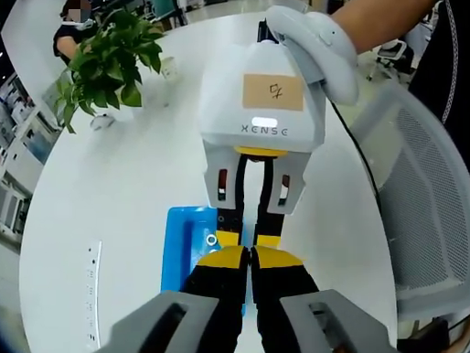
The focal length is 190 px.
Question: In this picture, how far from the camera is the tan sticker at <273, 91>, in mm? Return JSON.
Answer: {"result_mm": 80}

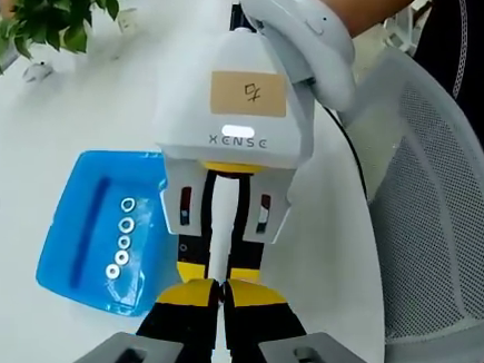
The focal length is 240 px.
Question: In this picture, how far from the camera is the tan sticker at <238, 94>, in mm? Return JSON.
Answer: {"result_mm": 75}

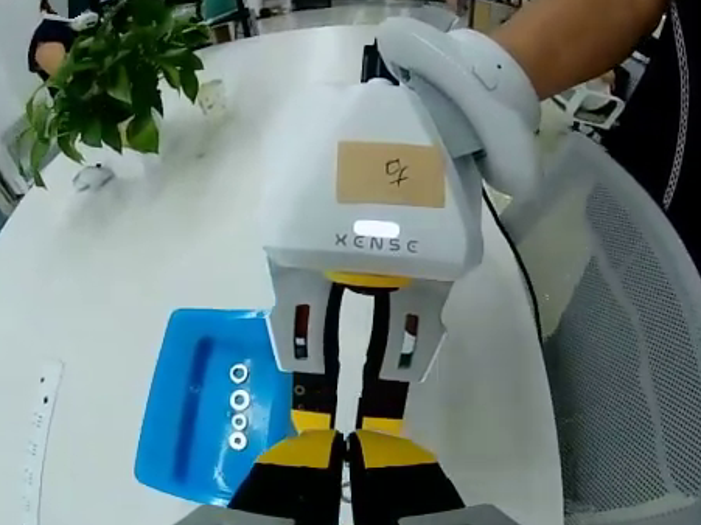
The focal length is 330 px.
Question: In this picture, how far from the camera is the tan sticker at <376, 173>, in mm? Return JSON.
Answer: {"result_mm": 74}

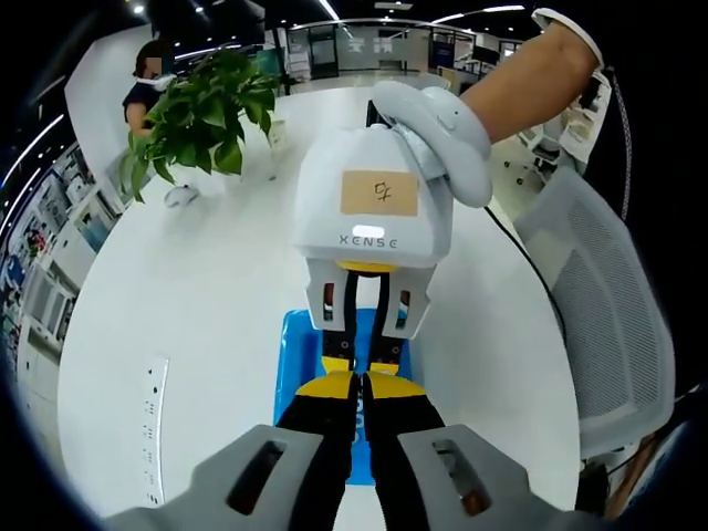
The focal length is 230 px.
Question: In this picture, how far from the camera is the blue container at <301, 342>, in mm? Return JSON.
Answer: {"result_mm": 247}

